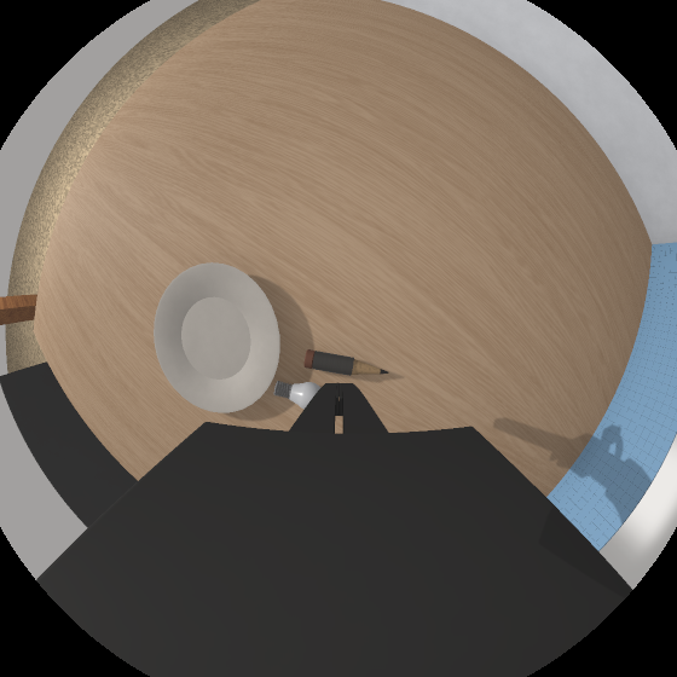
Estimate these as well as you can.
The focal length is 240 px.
the bulb seen at 296,392 distance from the plate seen at 217,337 - 0.11 m.
the marker seen at 339,364 z distance from camera - 0.23 m.
the bulb seen at 296,392 z-depth - 0.23 m.
lens-to-point at 486,393 distance - 0.26 m.
